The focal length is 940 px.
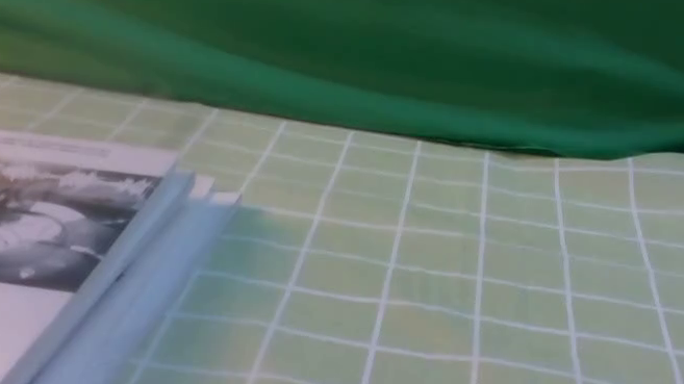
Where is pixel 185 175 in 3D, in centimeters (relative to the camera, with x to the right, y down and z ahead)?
(-7.8, -0.8, 48.3)

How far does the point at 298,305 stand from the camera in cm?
43.9

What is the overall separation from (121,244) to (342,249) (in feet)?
0.402

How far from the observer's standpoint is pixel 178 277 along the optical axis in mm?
450

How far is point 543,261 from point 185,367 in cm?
19.4

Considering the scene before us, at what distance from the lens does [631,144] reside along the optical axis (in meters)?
0.630

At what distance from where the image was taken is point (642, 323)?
1.416 feet

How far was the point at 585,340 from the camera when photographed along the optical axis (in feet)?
1.372

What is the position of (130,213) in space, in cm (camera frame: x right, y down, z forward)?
(-9.2, 1.0, 42.1)

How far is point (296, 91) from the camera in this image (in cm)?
66.1

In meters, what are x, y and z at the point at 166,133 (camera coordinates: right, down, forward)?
(-0.110, -0.036, 0.608)

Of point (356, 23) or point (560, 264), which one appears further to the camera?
point (356, 23)

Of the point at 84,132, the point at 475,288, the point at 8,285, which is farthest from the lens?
the point at 84,132

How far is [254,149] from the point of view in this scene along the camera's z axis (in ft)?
1.943

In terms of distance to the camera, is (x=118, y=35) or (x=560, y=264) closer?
(x=560, y=264)

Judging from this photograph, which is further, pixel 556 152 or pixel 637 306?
pixel 556 152

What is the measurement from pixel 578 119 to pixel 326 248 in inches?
9.53

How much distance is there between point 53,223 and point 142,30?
0.953ft

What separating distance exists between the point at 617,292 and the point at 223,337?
0.193m

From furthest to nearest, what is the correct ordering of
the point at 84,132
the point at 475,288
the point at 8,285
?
the point at 84,132 > the point at 475,288 > the point at 8,285

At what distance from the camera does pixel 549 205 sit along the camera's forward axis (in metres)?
0.537

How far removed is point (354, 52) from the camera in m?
0.652

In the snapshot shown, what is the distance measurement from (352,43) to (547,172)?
16.6 cm
